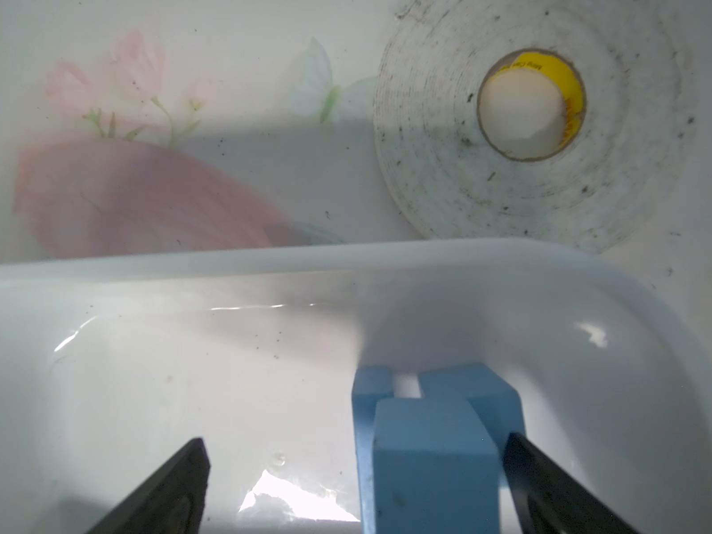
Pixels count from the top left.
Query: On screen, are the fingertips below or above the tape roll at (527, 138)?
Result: below
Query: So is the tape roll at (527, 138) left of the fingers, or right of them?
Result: right
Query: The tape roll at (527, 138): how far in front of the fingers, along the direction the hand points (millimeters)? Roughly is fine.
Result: 76 mm
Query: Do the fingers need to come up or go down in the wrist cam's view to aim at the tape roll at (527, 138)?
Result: up
